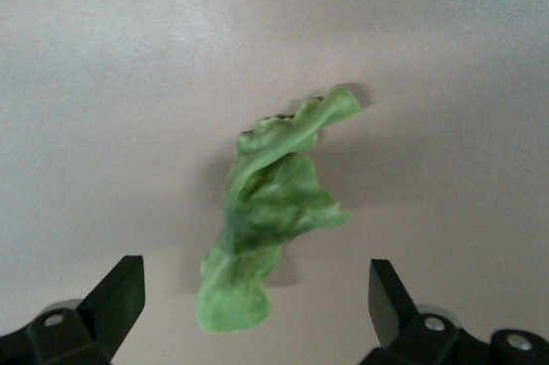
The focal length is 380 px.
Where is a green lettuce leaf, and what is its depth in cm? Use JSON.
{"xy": [274, 200], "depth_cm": 18.4}
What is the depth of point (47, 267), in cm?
23.4
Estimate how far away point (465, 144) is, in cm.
19.8
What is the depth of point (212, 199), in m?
0.215
